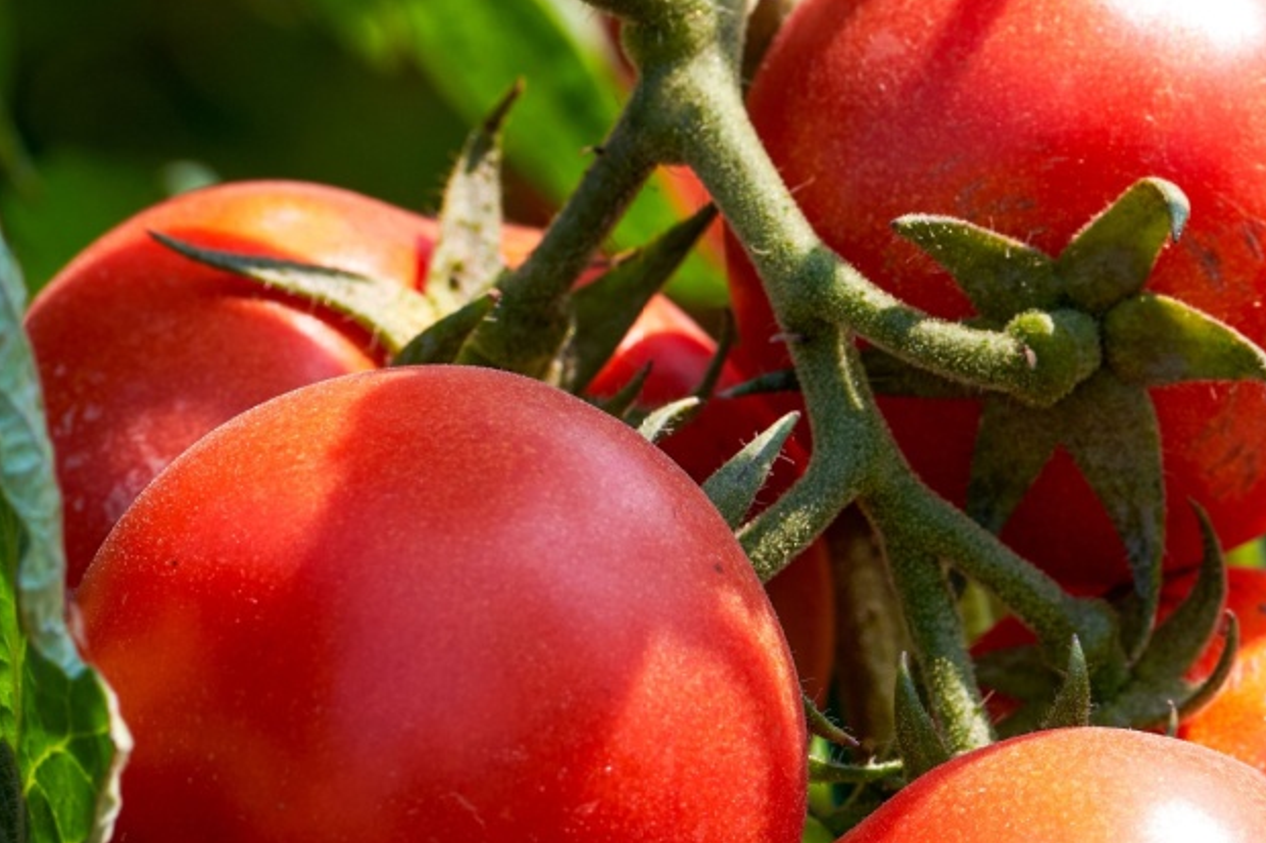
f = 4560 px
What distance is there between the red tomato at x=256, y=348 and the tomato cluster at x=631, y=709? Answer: In the real scene, the red tomato at x=256, y=348 and the tomato cluster at x=631, y=709 are separated by 74 mm, point to point.
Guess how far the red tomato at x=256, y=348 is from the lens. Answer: In camera coordinates, the red tomato at x=256, y=348 has a depth of 424 mm.
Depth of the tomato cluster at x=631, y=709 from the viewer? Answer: From where the picture was taken, the tomato cluster at x=631, y=709 is about 372 mm away.
